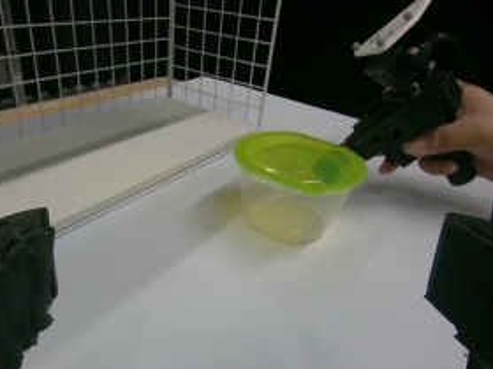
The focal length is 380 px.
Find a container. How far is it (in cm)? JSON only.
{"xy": [289, 206], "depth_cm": 29.0}
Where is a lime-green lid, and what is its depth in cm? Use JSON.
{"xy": [289, 159], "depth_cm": 33.8}
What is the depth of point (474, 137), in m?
0.320
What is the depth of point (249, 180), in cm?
29.9
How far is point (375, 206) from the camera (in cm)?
37.3
